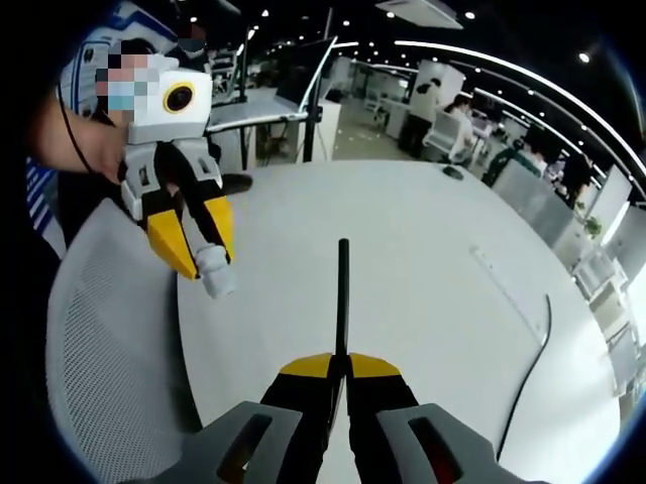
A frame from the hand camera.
point (171, 372) depth (from camera) - 18.5 cm
camera-to-point (219, 405) distance - 17.0 cm
camera depth of point (453, 345) - 26.4 cm
viewer distance to point (235, 180) - 43.4 cm
